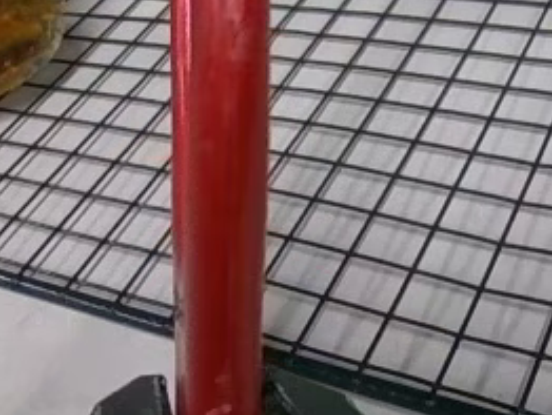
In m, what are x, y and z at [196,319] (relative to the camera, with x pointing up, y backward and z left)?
(-0.009, -0.065, 0.006)

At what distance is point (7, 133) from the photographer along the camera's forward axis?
22.8 cm

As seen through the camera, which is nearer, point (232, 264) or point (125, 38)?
point (232, 264)

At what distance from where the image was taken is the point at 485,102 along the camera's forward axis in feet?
0.698

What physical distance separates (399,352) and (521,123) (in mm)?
73

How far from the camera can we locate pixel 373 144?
0.205 m

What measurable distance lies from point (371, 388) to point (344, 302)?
21 mm

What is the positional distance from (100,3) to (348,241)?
0.139 meters

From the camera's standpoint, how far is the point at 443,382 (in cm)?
15.2

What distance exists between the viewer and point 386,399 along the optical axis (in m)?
0.150

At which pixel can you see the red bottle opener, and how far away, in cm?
(218,135), 6.6 cm

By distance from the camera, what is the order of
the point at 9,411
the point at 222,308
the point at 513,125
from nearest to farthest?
the point at 222,308 → the point at 9,411 → the point at 513,125

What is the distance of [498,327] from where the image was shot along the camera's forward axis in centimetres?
16.1

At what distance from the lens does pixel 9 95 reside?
0.794 feet

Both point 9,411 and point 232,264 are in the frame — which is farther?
point 9,411

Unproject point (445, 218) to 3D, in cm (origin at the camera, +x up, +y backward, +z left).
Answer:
(-0.3, -18.4, -3.5)

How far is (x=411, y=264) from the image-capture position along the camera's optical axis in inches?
6.87
